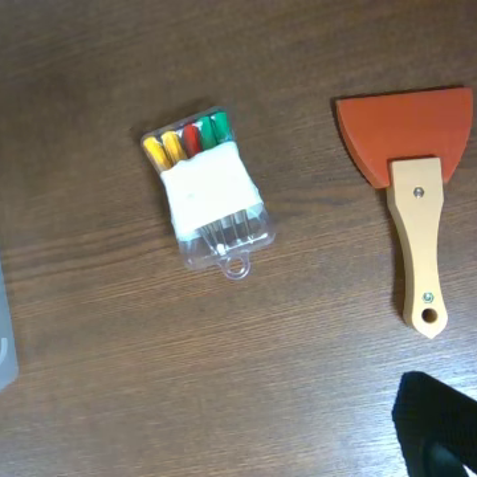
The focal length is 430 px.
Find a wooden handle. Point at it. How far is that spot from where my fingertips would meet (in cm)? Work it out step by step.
Where the fingertips would meet: at (179, 395), depth: about 9.5 cm
Wooden handle: at (415, 191), depth: about 31.1 cm
Ahead = object depth - fingertip depth = 31.1 - 9.5 = 21.6 cm
Right of the fingertips: about 17.1 cm
Down from the fingertips: about -6.8 cm
Distance = sqrt(ahead^2 + right^2 + down^2) = sqrt(21.6^2 + 17.1^2 + (-6.8)^2) = 28.4 cm
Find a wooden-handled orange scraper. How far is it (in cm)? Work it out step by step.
Pixel: (403, 130)
Edge pixels: (403, 94), (428, 337)
Apparent span = sqrt((428 - 403)^2 + (337 - 94)^2) = 244 px
True span: about 18.1 cm
Depth = focal length * true span / apparent span = 430 * 18.1 / 244 = 31.9 cm
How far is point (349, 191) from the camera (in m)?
0.332
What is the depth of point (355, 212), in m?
0.330
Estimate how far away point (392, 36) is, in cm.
33.4
